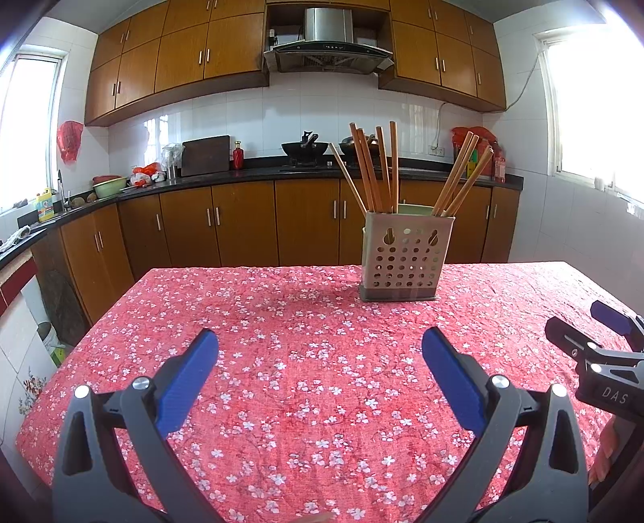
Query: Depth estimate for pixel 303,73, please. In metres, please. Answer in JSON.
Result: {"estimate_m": 1.51}
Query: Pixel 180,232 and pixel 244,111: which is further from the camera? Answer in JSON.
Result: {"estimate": "pixel 244,111"}
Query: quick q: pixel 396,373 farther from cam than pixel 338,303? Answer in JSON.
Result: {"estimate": false}
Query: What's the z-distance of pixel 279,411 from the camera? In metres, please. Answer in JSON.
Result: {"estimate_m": 0.20}
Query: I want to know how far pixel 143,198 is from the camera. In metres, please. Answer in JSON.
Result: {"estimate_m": 1.24}
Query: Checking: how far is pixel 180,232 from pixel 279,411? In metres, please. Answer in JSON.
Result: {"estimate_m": 1.47}
